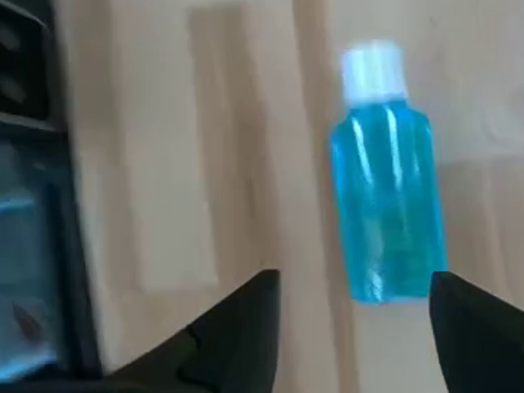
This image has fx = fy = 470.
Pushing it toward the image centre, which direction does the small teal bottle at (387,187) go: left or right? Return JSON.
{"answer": "left"}

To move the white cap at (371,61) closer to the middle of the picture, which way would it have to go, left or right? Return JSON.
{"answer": "left"}

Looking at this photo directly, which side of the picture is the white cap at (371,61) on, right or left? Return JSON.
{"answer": "right"}

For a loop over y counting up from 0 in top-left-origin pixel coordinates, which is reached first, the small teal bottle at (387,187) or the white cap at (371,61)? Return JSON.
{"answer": "the white cap"}

